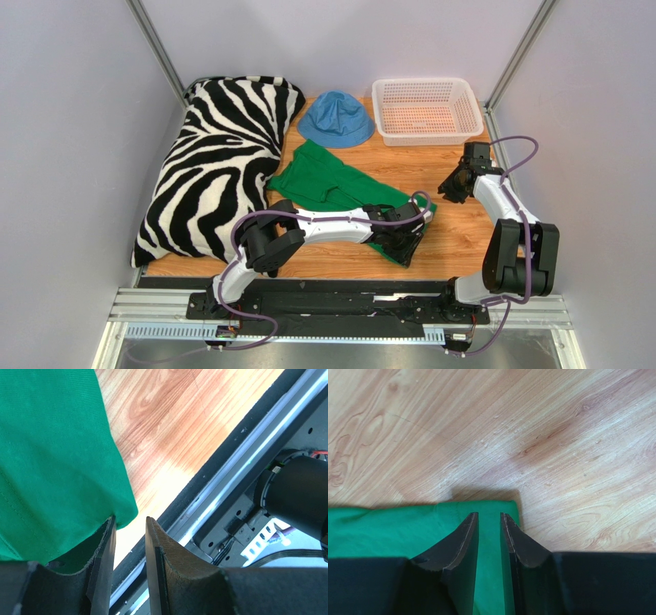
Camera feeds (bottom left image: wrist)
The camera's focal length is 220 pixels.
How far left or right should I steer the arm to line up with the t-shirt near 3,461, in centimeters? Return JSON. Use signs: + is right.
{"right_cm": -6.6}
